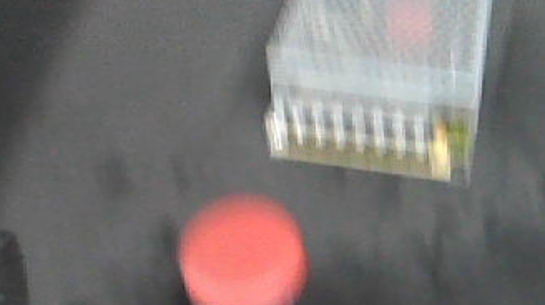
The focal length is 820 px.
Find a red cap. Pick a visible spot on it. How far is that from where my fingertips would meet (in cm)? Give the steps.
Where the fingertips would meet: pixel (334, 283), depth ≈ 12.0 cm
Red cap: pixel (243, 262), depth ≈ 26.3 cm
Ahead = object depth − fingertip depth = 26.3 − 12.0 = 14.3 cm
Right of the fingertips ≈ -2.9 cm
Down from the fingertips ≈ 2.9 cm
Distance = √(ahead² + right² + down²) = √(14.3² + (-2.9)² + 2.9²) = 14.9 cm
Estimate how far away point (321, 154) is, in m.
0.394
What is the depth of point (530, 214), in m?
0.367
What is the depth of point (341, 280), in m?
0.345
